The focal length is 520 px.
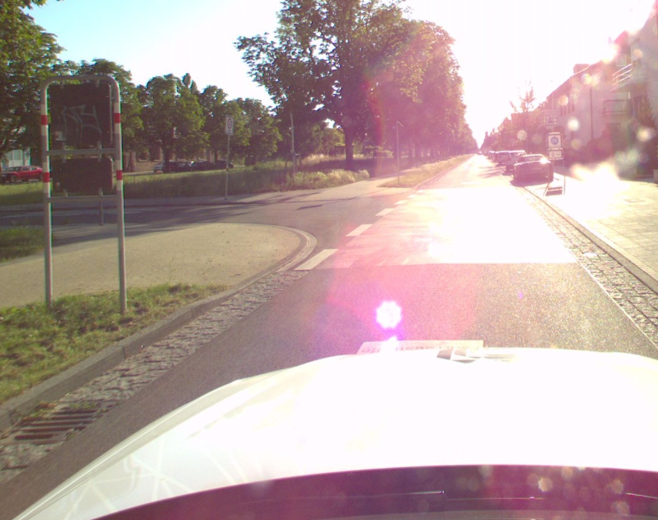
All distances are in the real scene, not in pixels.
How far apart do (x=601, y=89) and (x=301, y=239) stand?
40956mm

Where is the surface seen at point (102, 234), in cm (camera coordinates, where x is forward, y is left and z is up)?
(1242, 444, 66)

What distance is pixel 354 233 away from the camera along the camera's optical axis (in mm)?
10710

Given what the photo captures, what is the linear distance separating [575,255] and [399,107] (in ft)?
146

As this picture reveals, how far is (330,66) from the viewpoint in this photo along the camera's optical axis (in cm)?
3247

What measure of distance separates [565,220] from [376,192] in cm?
1127

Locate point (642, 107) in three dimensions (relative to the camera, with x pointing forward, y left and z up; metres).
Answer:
(21.25, -14.77, 6.86)

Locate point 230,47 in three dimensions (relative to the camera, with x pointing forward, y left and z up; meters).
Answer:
(31.24, 5.71, 12.27)

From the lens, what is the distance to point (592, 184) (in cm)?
1816

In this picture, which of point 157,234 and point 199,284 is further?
point 157,234

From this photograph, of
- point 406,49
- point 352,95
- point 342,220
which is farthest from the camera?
point 352,95

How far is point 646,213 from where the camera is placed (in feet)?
32.1

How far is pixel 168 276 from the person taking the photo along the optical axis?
7.66 metres

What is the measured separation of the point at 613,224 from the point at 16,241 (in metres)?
10.7

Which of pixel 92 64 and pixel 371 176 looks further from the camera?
pixel 92 64

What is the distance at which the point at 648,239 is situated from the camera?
734cm

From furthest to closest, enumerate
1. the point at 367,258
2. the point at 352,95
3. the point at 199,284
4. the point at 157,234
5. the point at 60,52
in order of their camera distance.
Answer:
1. the point at 60,52
2. the point at 352,95
3. the point at 157,234
4. the point at 367,258
5. the point at 199,284

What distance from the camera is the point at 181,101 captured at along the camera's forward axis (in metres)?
60.6

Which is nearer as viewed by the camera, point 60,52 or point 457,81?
point 60,52

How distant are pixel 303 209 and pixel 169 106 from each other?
50.8 metres

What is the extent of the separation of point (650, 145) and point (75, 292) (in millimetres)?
21357

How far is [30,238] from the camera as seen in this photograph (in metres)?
11.2

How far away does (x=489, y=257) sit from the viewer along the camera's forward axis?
7.27m
